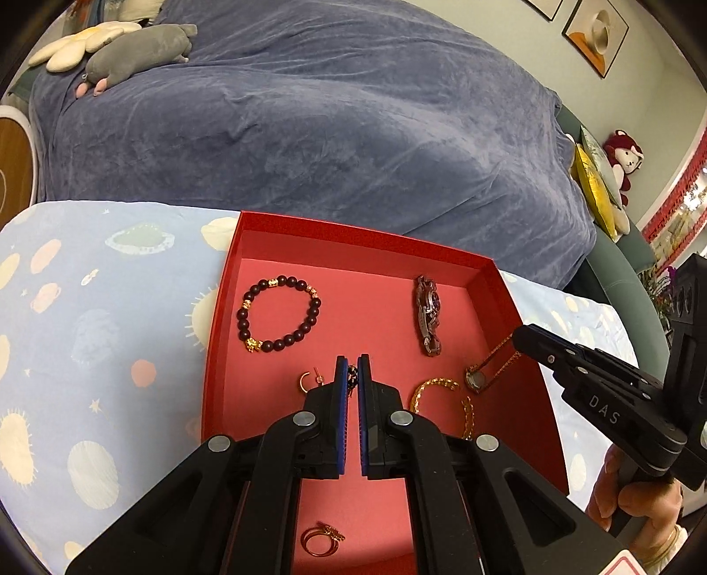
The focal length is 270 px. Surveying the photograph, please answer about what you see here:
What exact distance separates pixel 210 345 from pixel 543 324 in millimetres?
370

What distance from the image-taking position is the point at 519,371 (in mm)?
207

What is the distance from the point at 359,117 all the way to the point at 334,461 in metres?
0.686

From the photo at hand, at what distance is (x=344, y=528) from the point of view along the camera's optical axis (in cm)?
12.4

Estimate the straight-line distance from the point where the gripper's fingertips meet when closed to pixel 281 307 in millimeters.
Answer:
94

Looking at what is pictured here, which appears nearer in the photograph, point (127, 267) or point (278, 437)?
point (278, 437)

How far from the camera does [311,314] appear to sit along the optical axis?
20.1 centimetres

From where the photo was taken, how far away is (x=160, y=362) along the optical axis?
0.146 metres

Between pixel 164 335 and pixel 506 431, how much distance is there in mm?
287

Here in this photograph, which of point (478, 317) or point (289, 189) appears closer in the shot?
point (478, 317)

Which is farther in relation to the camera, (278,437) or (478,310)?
(478,310)

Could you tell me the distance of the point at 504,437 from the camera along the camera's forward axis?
0.194m

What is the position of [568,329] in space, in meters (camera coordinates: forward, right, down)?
(0.332, 0.332, 0.050)

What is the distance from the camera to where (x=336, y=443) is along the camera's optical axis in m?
0.072

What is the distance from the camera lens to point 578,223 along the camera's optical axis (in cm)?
83.0

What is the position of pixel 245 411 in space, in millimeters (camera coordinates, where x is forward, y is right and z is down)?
(150, -68, 70)

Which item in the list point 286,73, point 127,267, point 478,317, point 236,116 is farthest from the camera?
point 286,73

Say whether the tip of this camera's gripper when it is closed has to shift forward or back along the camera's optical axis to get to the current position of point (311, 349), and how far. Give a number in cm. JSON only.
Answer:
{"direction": "forward", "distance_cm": 6.0}

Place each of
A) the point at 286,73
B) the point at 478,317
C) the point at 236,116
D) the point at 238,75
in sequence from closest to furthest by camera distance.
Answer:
the point at 478,317
the point at 236,116
the point at 238,75
the point at 286,73

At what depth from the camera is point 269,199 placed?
633 mm

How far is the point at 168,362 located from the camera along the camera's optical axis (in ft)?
0.485

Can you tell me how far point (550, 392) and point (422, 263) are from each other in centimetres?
21.0

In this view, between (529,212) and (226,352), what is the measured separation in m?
0.939

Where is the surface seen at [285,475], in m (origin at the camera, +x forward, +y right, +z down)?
(0.055, -0.017, 0.043)

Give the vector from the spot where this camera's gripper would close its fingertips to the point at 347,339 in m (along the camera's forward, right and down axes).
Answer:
(0.075, -0.005, -0.003)

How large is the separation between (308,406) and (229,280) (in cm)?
10.7

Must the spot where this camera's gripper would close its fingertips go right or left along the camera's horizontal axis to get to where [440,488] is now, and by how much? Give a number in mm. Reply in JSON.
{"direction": "right", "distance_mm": 20}
